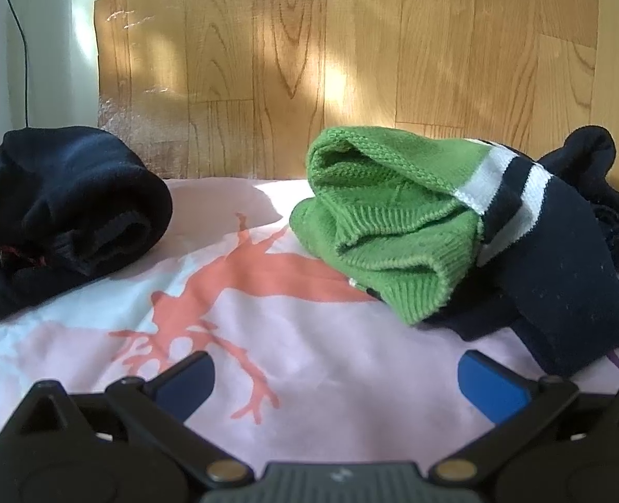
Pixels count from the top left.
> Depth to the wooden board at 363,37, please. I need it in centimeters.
The depth is 41.0 cm.
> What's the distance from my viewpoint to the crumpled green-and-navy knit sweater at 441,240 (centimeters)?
Approximately 20.2 cm.
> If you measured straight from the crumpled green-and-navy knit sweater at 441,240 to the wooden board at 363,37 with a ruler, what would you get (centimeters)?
Close to 32.7 cm.
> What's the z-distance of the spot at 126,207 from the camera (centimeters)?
The camera is 26.7 cm from the spot at 126,207.
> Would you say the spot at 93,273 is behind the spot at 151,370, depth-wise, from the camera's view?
yep
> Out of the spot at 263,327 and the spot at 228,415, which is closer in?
Going with the spot at 228,415.
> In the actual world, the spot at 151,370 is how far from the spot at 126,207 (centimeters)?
About 13.4 cm, straight-line.
